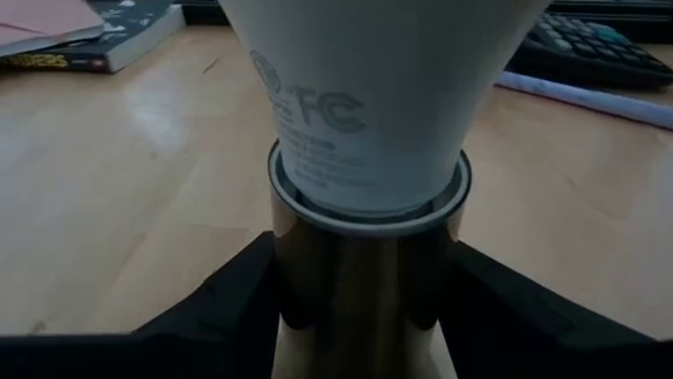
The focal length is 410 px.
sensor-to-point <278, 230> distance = 8.3 cm
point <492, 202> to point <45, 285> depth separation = 5.3 cm
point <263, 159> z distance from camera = 21.3 cm
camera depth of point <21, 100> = 26.2 cm
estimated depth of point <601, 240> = 17.6 cm
